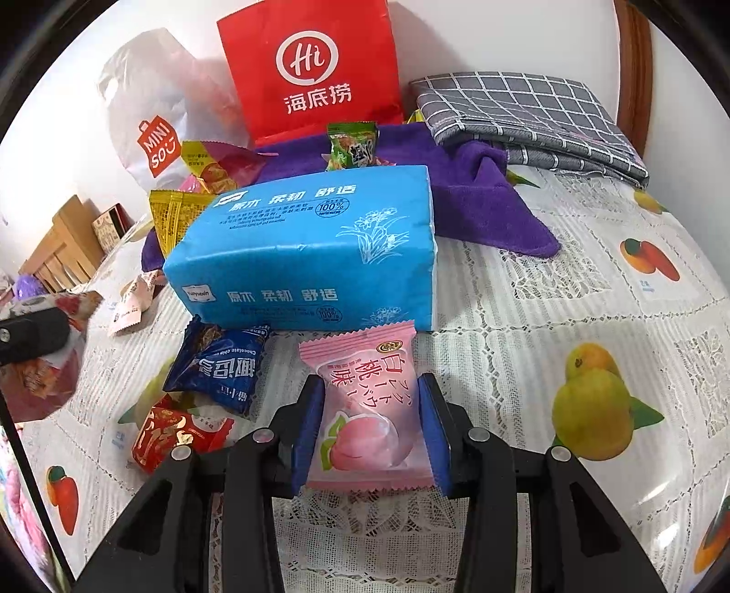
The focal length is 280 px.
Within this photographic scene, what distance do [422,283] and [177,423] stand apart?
130 millimetres

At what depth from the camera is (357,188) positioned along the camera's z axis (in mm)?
135

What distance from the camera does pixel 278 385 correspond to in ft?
0.444

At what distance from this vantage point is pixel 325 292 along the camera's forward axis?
13.0cm

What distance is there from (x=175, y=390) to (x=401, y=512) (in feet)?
0.448

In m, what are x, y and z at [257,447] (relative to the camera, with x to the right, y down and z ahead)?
(-0.032, 0.039, 0.069)

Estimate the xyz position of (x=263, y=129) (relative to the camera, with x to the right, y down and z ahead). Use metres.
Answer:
(-0.159, -0.267, 0.332)

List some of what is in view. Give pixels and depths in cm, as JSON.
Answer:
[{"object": "tissue pack", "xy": [310, 251], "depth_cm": 11.5}, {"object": "pink peach-print candy packet", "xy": [370, 410], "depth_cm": 9.8}]

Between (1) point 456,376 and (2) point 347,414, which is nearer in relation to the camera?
(2) point 347,414

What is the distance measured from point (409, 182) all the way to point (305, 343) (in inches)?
3.79

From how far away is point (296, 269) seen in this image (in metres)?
0.123

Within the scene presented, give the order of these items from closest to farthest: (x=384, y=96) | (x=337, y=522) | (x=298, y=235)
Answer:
(x=337, y=522), (x=298, y=235), (x=384, y=96)

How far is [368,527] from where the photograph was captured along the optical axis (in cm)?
8.5

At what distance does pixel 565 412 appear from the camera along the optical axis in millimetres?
101

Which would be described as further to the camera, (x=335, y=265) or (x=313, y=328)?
(x=313, y=328)

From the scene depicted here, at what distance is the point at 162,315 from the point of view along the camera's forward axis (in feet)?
0.615

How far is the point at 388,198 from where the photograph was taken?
124 mm

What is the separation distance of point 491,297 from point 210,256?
15.6cm
